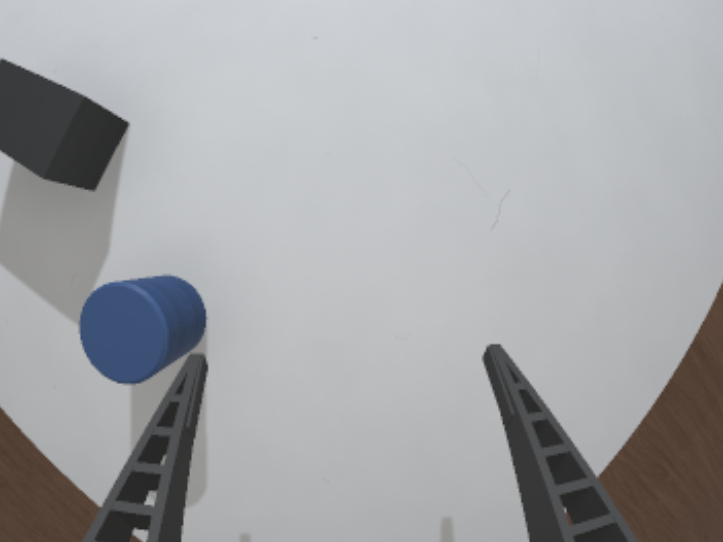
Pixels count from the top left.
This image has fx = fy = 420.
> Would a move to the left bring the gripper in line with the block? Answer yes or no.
Yes.
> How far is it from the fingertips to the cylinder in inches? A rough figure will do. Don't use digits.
Three inches.
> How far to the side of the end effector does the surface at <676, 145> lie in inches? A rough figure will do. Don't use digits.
Eight inches right.
